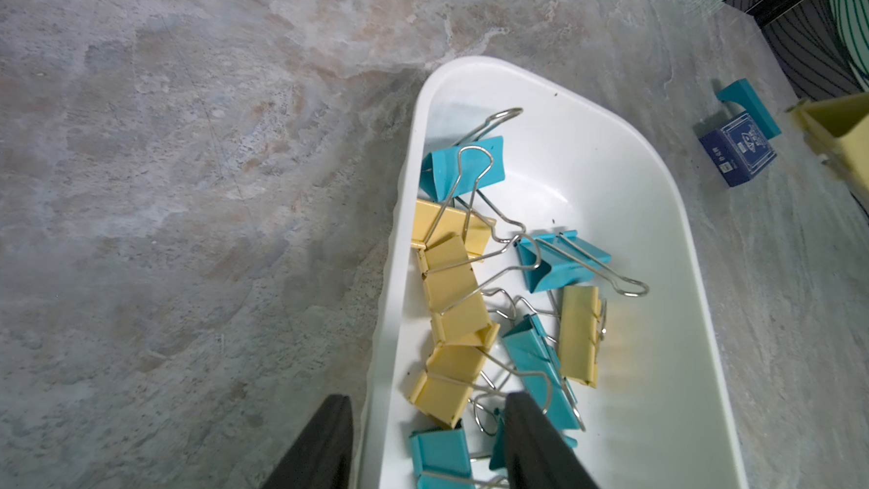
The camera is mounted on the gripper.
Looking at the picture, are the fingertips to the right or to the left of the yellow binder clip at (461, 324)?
Left.
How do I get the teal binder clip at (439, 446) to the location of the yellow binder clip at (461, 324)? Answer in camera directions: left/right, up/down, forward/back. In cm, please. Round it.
Right 1 centimeter, up 5 centimeters and forward 1 centimeter.
